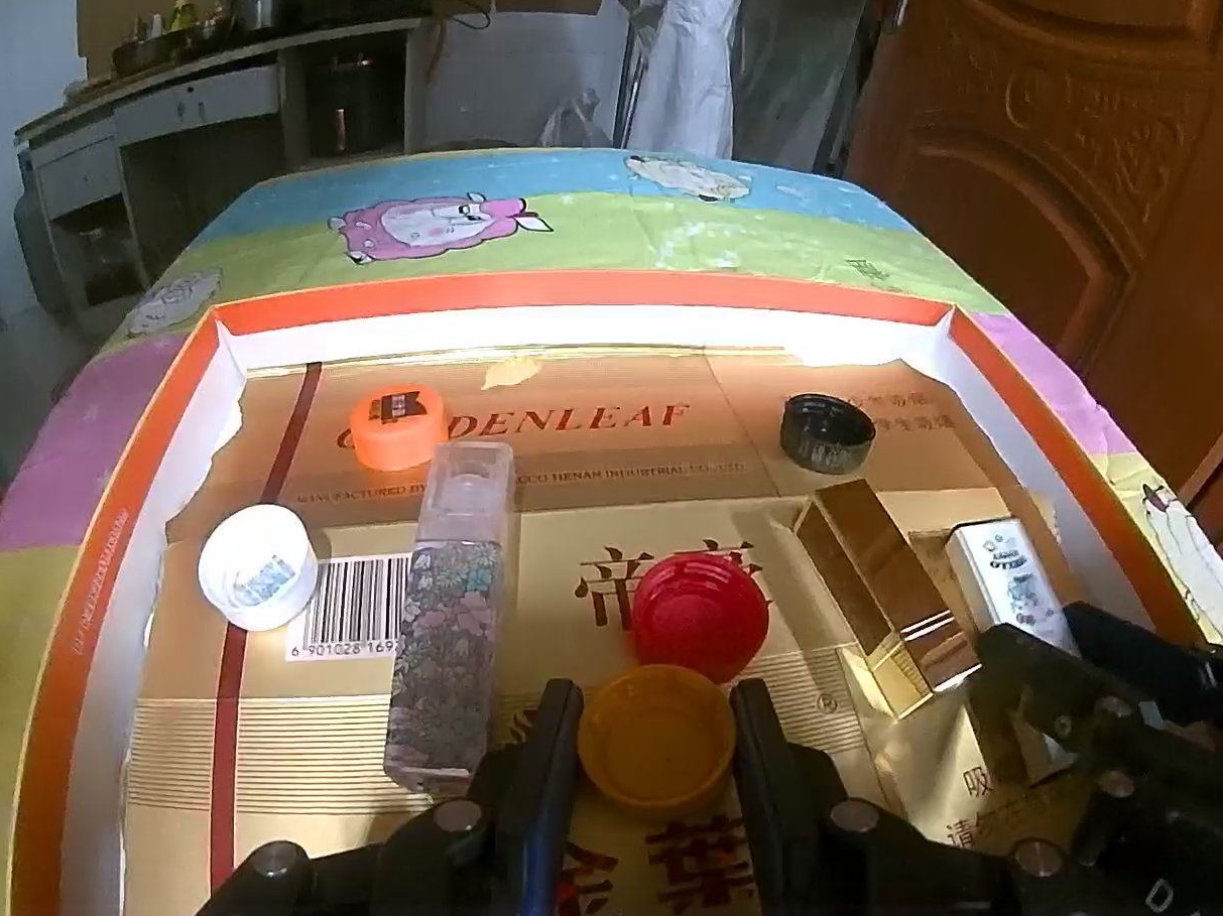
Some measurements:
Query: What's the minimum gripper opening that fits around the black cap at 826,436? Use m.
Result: 0.029 m.
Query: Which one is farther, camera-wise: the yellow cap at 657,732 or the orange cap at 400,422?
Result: The orange cap.
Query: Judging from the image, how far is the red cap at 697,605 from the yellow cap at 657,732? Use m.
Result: 0.036 m.
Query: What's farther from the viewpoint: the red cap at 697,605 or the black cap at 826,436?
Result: The black cap.
